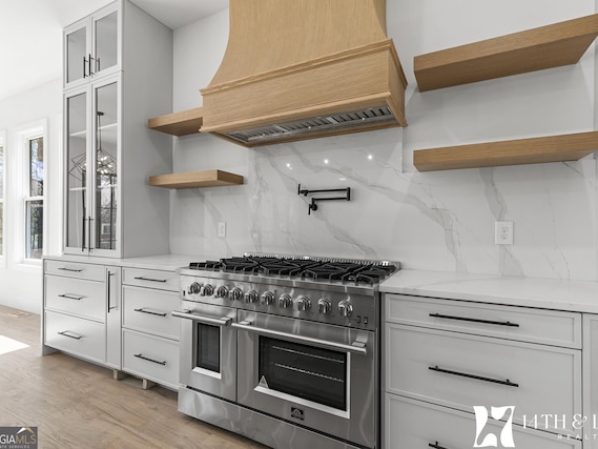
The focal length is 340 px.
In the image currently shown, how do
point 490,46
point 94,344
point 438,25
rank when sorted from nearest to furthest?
1. point 490,46
2. point 438,25
3. point 94,344

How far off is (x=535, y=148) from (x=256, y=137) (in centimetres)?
166

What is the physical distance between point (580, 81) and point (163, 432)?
290cm

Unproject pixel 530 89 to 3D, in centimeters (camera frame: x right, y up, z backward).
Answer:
(124, 72, -177)

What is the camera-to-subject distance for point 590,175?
5.42ft

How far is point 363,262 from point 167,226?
189 cm

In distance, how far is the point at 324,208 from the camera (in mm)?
2346

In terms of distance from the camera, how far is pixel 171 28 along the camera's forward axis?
3069 millimetres

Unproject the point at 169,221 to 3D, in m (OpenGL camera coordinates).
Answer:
(-1.19, 0.03, -3.11)

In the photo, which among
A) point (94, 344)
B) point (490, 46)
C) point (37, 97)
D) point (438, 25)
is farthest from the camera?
point (37, 97)

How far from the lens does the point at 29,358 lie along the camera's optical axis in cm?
295

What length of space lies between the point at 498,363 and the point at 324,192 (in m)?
1.43

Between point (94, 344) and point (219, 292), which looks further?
point (94, 344)

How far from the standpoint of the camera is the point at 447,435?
4.58ft

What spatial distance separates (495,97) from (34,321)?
515cm

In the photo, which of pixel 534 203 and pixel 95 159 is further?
pixel 95 159

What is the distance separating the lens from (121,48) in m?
2.69

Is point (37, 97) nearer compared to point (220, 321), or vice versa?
point (220, 321)

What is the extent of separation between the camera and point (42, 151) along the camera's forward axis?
4560 mm

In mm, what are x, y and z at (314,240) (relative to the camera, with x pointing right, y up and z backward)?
(113, -112, -2379)

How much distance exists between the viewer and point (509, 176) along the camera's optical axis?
182cm

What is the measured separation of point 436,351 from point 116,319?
2.21m

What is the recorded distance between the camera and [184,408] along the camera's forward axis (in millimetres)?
2031
